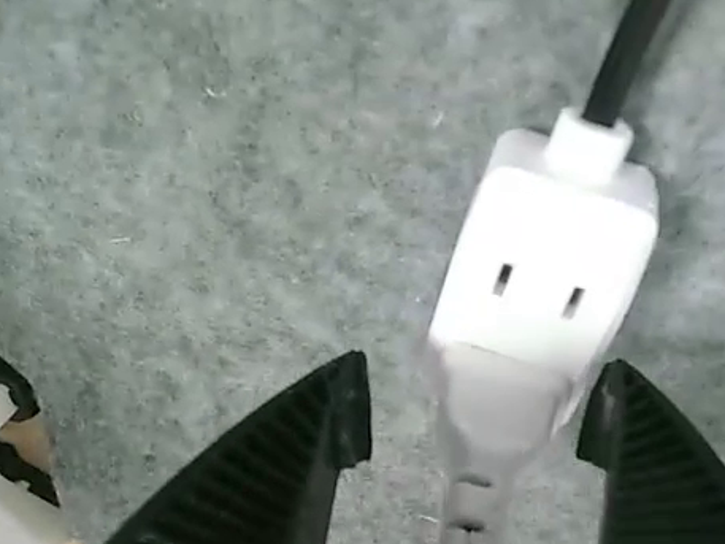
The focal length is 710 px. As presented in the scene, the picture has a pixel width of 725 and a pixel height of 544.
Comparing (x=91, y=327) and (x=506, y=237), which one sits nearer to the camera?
(x=506, y=237)

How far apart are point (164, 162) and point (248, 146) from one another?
2.0 centimetres

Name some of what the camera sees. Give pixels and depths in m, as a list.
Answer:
- white plug (487,430): 0.114 m
- white socket block (551,264): 0.108 m

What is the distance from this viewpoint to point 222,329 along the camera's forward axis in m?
0.171

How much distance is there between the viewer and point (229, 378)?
0.593 feet

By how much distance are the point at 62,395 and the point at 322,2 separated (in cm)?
13.9

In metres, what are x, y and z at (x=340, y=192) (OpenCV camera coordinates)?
(-0.004, -0.015, 0.138)

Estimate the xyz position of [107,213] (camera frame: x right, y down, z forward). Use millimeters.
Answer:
(-55, -13, 162)

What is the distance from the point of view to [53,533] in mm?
236

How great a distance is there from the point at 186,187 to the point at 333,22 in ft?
0.164

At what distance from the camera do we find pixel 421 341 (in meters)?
0.153

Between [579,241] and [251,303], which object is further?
[251,303]

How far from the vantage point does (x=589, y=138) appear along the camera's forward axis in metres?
0.105

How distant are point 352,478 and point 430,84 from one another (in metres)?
0.111

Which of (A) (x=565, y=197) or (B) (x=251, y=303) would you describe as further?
(B) (x=251, y=303)

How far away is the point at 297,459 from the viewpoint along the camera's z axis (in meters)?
0.101

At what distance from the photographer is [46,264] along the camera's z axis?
0.178m

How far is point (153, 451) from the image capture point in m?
0.207
